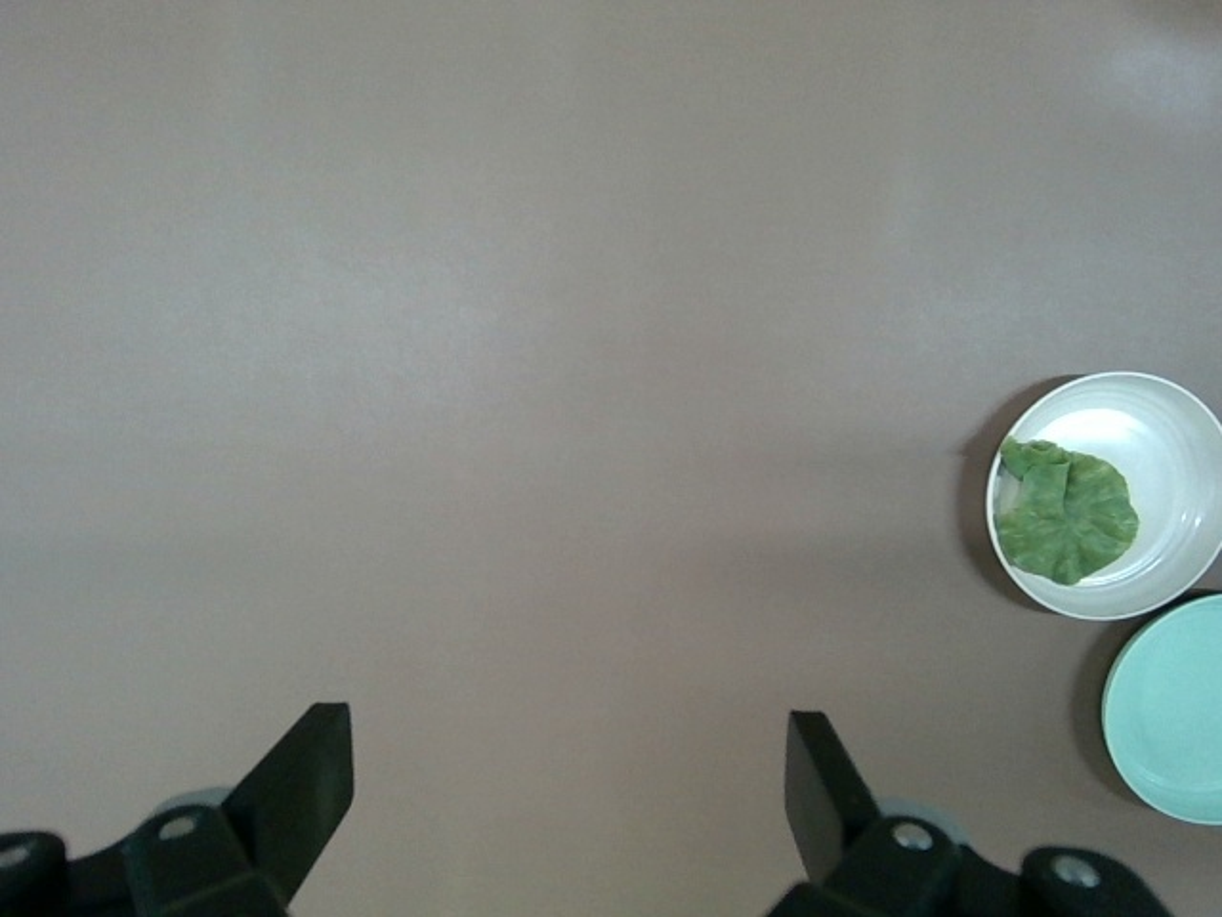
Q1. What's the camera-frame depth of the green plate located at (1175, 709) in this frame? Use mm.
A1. 618 millimeters.

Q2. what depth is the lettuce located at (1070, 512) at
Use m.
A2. Roughly 0.585 meters.

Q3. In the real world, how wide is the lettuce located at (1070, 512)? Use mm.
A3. Around 107 millimeters across.

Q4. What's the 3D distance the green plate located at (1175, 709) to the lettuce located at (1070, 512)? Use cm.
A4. Straight line: 20.4 centimeters.

